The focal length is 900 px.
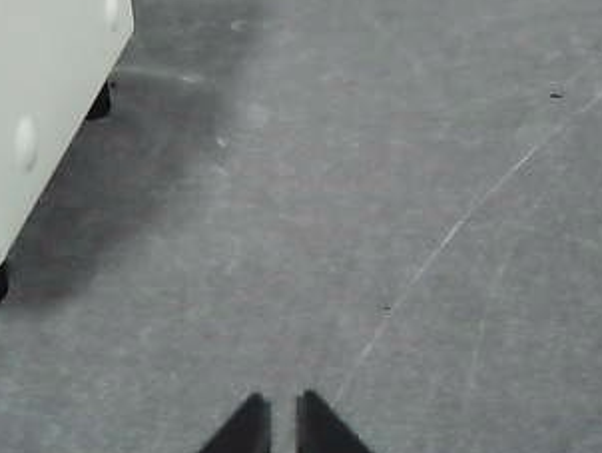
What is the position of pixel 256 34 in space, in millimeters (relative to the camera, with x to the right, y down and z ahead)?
(-26, -111, 515)

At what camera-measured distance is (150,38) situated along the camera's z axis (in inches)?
20.16

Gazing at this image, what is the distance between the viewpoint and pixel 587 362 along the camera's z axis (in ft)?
0.973

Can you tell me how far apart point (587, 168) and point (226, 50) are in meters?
0.209

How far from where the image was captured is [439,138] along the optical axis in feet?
1.358

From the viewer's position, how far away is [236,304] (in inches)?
12.66

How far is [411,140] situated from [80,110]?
0.492 feet

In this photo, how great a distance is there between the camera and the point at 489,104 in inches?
17.34

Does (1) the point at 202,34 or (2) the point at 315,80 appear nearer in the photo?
(2) the point at 315,80

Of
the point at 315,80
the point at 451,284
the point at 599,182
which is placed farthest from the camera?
the point at 315,80

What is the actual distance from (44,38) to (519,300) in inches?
7.55

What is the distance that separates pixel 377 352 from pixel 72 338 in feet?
0.342

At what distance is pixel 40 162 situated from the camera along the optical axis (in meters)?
0.318

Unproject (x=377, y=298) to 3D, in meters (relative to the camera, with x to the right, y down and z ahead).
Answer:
(0.027, 0.026, 0.323)

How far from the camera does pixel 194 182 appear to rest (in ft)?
1.267

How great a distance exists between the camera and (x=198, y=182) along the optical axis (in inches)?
15.21

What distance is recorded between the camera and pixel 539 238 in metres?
0.351

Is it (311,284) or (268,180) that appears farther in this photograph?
(268,180)

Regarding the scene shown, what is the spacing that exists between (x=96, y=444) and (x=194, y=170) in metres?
0.153

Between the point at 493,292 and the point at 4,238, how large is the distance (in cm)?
17.1

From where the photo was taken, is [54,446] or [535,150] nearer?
[54,446]

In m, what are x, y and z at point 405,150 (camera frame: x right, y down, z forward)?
(0.047, -0.034, 0.406)

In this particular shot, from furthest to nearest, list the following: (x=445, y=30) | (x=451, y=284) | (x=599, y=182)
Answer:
(x=445, y=30)
(x=599, y=182)
(x=451, y=284)
